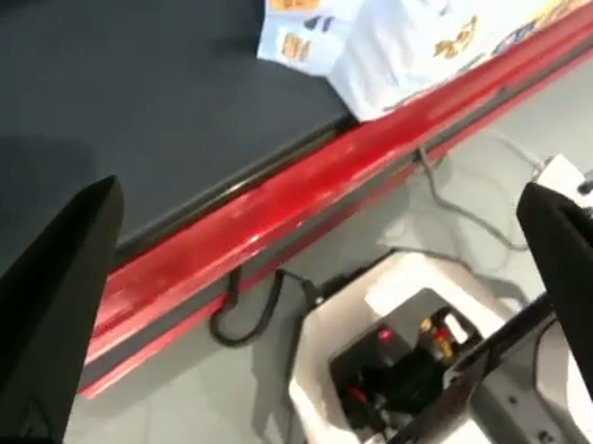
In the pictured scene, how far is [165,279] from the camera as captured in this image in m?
0.285

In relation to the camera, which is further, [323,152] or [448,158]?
[448,158]

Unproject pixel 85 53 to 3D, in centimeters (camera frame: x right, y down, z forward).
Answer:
(-11.7, -9.2, 28.1)

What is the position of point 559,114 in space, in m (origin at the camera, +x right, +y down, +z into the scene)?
(0.688, -0.282, 1.382)

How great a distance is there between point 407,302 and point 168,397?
23.34 inches

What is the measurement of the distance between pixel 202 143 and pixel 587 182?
1320 mm

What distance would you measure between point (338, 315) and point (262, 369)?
309 millimetres

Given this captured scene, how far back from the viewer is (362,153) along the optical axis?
315 mm

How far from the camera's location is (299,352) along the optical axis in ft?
3.338

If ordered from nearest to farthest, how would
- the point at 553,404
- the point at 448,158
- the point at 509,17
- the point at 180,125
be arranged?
the point at 509,17, the point at 180,125, the point at 553,404, the point at 448,158

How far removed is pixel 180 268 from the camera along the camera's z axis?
11.29 inches

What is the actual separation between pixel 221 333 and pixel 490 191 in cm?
76.0

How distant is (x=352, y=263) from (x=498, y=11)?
3.434 feet

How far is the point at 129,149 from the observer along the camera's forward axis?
277 mm

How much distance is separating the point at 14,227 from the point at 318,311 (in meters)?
0.809

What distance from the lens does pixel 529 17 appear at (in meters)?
0.245

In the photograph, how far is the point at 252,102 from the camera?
29.2 cm

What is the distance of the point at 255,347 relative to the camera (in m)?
1.238

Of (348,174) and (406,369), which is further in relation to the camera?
(406,369)

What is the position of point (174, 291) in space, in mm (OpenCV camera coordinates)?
(-70, 40, 291)

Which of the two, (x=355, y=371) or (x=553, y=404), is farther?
(x=355, y=371)

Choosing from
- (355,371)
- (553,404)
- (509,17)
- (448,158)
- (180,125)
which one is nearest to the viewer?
(509,17)

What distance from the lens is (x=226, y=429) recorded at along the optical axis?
1209 mm
